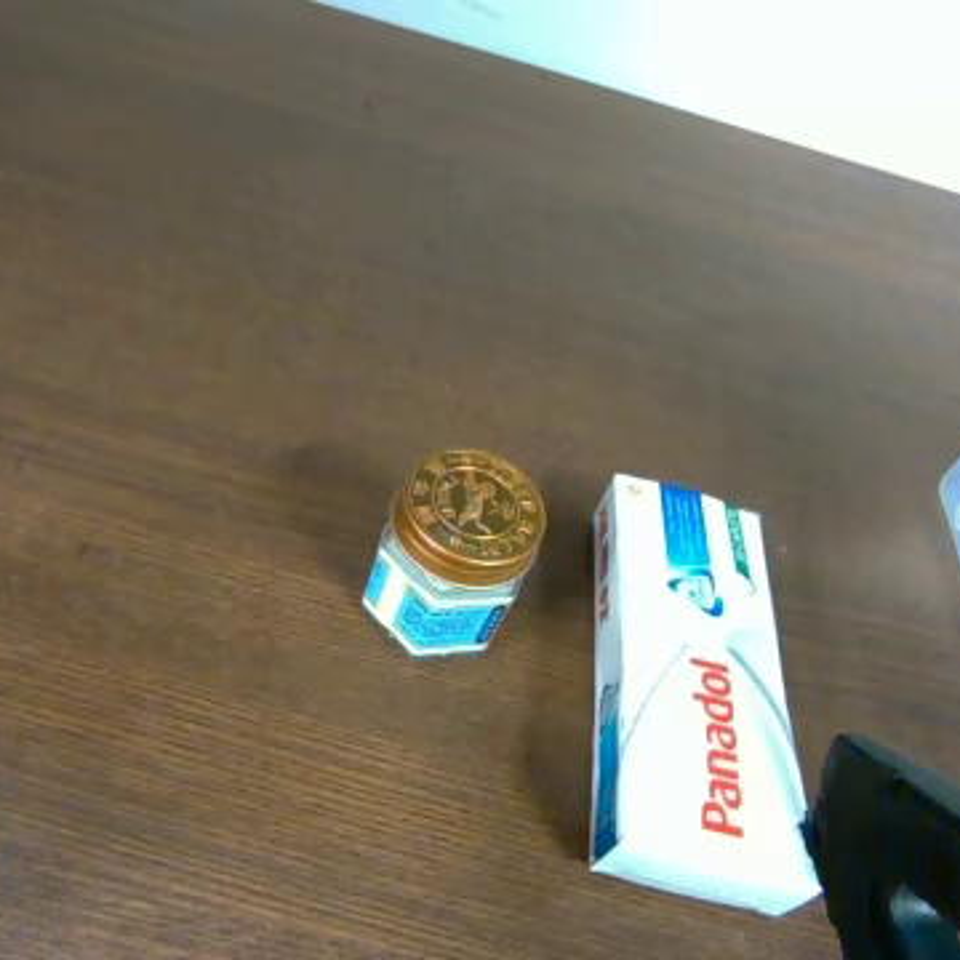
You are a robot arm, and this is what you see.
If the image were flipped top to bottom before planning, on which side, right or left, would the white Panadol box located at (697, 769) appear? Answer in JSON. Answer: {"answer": "right"}
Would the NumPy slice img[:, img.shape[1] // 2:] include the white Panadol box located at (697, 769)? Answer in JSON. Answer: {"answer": "yes"}
